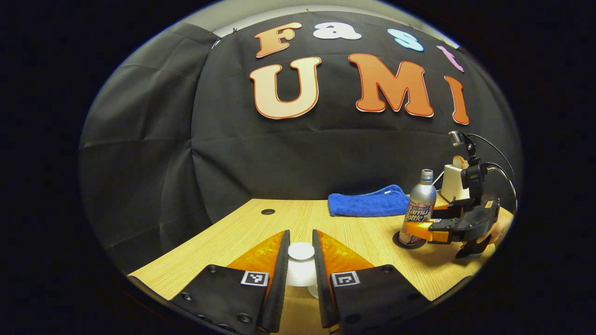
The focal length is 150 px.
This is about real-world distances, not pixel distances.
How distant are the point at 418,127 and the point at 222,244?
0.847 m

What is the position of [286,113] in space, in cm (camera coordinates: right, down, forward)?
(-4.9, -26.3, 56.7)

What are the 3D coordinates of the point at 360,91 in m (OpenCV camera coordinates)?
(0.243, -0.353, 0.476)

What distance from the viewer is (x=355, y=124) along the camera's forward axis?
52.6 cm

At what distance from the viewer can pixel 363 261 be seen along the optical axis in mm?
78

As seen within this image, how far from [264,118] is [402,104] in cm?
58.3

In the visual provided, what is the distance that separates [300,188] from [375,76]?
25.22 inches

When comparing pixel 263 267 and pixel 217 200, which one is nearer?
pixel 263 267

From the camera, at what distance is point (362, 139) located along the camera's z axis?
0.537m

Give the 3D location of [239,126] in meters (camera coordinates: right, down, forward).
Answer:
(-0.266, -0.222, 0.610)

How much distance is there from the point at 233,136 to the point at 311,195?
47.1 centimetres

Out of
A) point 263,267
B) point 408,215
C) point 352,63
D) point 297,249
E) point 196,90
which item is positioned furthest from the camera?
point 196,90

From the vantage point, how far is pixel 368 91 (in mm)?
460

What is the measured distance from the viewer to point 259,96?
0.571 metres

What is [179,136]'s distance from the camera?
1.630 ft

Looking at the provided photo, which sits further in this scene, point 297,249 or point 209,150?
point 209,150

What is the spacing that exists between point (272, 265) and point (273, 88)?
677mm

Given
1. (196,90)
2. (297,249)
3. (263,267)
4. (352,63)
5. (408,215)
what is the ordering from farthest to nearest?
(196,90) > (352,63) > (408,215) > (297,249) > (263,267)

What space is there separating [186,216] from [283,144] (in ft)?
1.941

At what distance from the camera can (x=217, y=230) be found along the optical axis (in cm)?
38.2

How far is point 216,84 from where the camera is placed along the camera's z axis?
552 mm

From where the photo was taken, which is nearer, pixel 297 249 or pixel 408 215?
pixel 297 249

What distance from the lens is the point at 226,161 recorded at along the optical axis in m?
0.650
